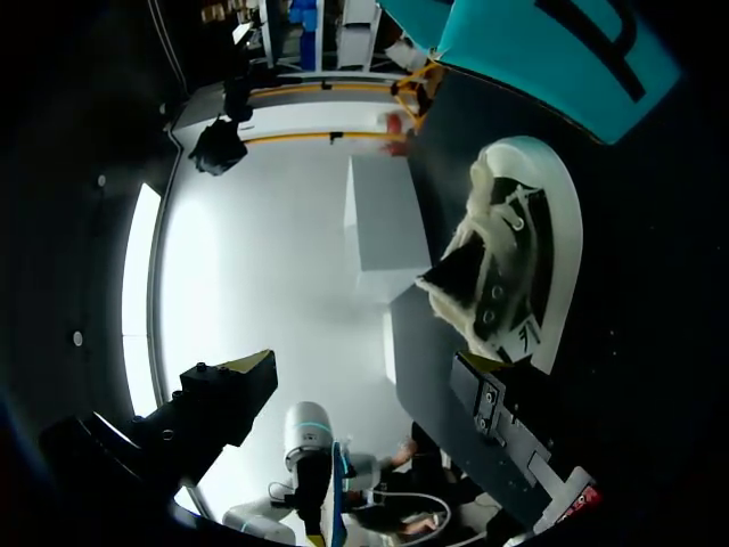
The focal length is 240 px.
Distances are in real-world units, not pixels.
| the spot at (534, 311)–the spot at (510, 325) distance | 0.024 m |
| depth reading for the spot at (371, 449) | 1.443 m |
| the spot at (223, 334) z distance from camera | 1.527 m |
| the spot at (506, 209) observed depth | 0.152 m |
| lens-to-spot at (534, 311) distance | 0.152 m |
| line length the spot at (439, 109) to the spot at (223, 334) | 1.836 m |
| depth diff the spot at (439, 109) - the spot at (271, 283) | -1.307 m |
